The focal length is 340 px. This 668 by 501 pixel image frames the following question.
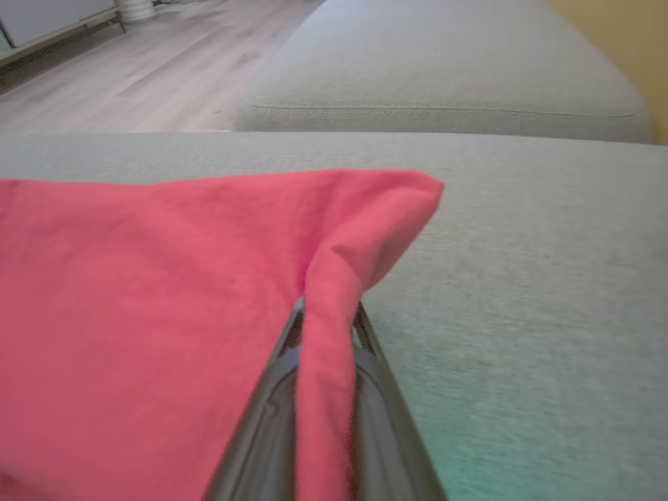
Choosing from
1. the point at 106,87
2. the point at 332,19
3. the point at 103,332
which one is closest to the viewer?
the point at 103,332

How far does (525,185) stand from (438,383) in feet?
0.518

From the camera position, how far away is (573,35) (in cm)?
55.7

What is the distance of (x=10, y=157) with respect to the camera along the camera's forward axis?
1.017 feet

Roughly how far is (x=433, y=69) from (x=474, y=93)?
67 millimetres

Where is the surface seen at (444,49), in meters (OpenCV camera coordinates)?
(0.150, -0.273, 0.489)

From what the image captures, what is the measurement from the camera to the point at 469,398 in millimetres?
122

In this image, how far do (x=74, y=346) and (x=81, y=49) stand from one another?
115.60 inches

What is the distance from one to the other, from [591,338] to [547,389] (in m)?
0.034

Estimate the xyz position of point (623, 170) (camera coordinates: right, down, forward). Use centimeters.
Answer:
(20.2, -5.5, 24.3)

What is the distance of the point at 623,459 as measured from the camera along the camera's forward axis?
4.20 inches

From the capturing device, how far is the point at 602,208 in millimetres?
204

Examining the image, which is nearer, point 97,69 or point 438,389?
point 438,389

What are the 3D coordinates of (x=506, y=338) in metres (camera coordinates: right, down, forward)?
(0.071, 0.036, 0.139)

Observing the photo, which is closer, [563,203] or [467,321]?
[467,321]

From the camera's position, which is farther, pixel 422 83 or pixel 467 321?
pixel 422 83

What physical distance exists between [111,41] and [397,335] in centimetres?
300.5

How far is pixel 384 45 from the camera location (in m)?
0.513

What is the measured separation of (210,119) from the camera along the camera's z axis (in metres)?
1.269

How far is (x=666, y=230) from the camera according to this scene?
0.188 metres

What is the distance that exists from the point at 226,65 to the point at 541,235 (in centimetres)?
188.2

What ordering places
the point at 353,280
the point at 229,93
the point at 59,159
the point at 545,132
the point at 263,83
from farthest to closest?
1. the point at 229,93
2. the point at 263,83
3. the point at 545,132
4. the point at 59,159
5. the point at 353,280

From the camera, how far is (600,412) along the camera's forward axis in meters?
0.117
